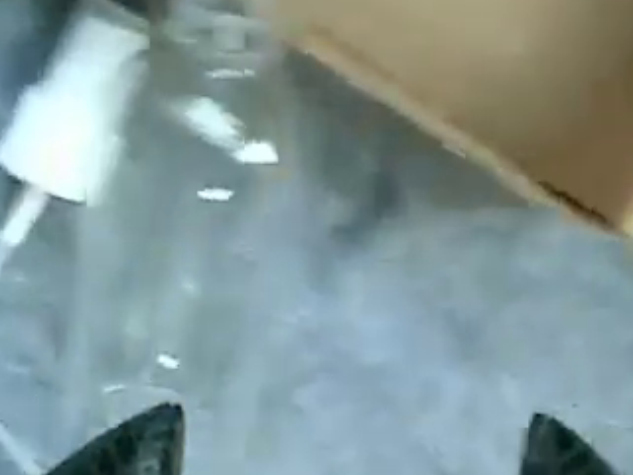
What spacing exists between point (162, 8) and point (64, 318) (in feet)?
0.246

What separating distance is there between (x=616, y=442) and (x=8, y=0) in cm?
17.8

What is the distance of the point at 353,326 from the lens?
0.214m

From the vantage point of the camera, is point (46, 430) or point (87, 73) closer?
point (87, 73)

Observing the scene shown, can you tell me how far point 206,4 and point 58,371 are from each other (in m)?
0.092

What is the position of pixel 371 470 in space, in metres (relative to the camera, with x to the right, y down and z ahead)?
(0.014, 0.058, 0.222)

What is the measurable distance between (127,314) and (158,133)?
0.044 meters

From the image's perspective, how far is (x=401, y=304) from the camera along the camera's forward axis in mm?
214

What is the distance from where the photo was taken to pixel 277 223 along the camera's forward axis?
20.7 centimetres

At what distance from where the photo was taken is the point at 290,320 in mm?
212

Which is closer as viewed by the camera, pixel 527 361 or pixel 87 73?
pixel 87 73

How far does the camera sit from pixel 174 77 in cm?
19.8

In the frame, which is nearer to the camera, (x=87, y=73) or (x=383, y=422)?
(x=87, y=73)

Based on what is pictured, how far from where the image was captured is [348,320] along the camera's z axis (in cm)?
21.3

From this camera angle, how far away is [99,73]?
0.187 meters

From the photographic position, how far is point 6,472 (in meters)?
0.214

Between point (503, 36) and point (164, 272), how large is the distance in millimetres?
94

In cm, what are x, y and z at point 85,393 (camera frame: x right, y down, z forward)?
(-5.6, 3.8, 21.2)

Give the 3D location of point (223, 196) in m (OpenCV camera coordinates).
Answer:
(-0.021, -0.010, 0.205)

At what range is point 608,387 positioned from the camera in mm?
222
